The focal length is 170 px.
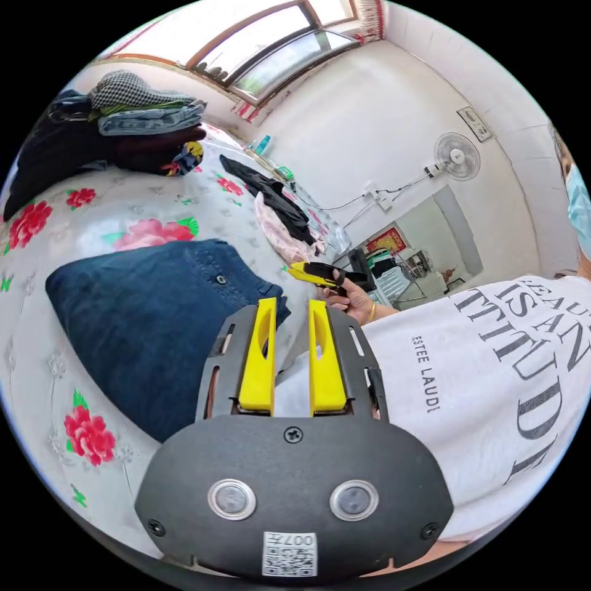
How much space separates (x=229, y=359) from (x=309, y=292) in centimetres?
56.4

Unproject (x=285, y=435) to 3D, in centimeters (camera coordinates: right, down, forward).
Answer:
(-0.4, 4.3, 4.5)

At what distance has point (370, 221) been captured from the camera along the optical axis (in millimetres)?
1683

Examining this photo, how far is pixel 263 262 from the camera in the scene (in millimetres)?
509

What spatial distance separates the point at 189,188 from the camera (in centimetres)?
42.2

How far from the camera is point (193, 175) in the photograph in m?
0.471

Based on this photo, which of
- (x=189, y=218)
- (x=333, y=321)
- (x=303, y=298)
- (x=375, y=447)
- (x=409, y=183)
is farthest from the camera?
(x=409, y=183)

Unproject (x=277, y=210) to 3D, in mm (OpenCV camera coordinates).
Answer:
(-111, -437, 791)

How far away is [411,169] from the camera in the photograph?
1250mm

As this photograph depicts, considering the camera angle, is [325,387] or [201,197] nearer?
[325,387]

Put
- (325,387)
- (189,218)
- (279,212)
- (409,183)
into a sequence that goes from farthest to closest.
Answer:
(409,183), (279,212), (189,218), (325,387)

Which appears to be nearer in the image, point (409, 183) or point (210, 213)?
point (210, 213)

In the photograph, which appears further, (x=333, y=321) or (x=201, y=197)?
(x=201, y=197)

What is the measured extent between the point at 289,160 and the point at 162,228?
6.402 feet

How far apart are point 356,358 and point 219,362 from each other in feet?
0.213

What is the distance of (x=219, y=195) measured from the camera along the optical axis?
526 millimetres

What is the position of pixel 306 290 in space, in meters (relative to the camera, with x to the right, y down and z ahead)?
(0.026, -0.030, 0.619)

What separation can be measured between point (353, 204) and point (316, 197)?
0.419m

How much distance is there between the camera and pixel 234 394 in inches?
2.38

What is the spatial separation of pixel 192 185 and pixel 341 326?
2.125ft

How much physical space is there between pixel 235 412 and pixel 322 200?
6.794 feet

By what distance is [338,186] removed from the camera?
161.9 cm

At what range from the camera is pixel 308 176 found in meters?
1.660
